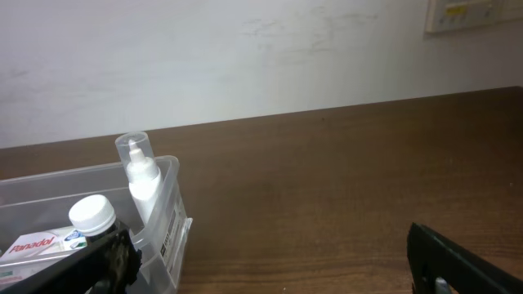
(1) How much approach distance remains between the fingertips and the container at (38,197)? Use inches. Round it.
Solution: Around 8 inches forward.
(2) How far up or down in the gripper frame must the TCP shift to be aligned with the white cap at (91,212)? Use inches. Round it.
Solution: Move 3 inches down.
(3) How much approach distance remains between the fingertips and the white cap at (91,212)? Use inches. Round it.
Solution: Around 4 inches forward.
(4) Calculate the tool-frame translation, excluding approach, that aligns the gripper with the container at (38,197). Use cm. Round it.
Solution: Move the gripper 27 centimeters left and 12 centimeters down.
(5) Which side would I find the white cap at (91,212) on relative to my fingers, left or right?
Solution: I'm going with left.
